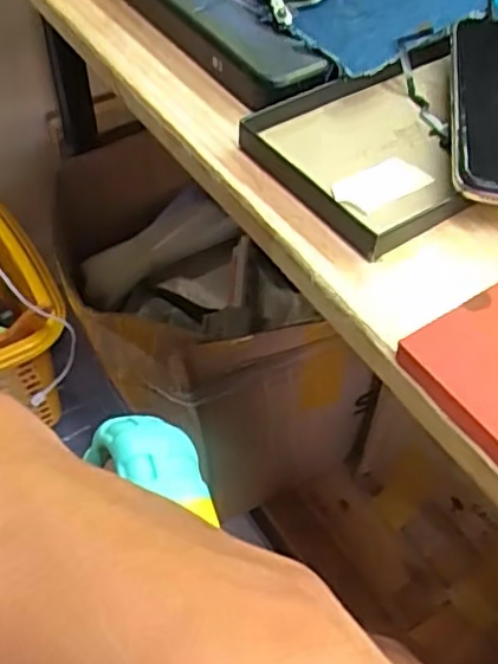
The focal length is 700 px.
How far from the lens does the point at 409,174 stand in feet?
1.074

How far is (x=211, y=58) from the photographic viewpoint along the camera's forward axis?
35.6 cm

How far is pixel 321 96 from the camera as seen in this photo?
347 millimetres

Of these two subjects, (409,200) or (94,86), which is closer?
(409,200)

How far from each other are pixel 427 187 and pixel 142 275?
0.569 meters

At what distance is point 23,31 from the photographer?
65.0cm

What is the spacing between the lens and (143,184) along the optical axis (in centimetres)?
82.9

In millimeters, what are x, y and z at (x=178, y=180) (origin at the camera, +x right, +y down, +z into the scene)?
(-85, -182, 829)

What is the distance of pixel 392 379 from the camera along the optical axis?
0.267 meters

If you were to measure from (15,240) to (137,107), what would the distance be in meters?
0.460

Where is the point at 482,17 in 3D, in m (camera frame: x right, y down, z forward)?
(0.125, -0.169, 0.368)

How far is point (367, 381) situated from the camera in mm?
711

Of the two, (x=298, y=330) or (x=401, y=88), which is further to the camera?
(x=298, y=330)

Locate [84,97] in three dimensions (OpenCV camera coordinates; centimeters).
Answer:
(-17.9, -25.5, 74.5)

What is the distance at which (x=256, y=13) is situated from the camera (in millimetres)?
365

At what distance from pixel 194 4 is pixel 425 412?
0.257 metres

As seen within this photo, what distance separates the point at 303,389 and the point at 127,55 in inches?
15.65

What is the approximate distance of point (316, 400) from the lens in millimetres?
719

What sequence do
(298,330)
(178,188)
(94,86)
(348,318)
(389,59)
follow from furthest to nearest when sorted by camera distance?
(178,188)
(94,86)
(298,330)
(389,59)
(348,318)

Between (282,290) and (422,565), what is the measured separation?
34.8cm

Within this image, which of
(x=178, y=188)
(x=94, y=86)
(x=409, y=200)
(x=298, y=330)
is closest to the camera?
(x=409, y=200)

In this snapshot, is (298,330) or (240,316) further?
(240,316)

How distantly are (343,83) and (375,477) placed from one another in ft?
1.855
